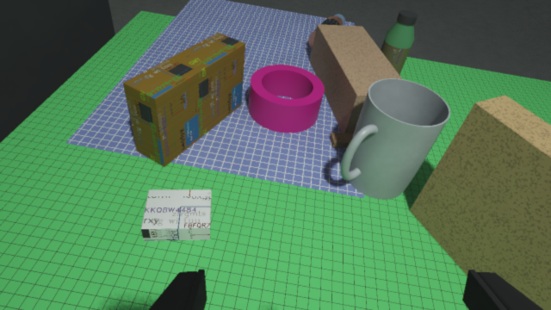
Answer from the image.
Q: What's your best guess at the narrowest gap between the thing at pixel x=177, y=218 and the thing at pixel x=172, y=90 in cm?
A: 5.4 cm
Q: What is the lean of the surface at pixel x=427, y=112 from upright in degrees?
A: 0°
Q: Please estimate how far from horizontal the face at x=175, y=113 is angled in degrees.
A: 90°
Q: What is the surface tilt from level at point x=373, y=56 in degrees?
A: 0°
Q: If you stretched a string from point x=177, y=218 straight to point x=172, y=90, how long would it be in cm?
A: 13.7 cm
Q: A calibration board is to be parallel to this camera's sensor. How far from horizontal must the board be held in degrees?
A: 47°
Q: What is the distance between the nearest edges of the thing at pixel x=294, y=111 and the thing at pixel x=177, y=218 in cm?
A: 15.3 cm
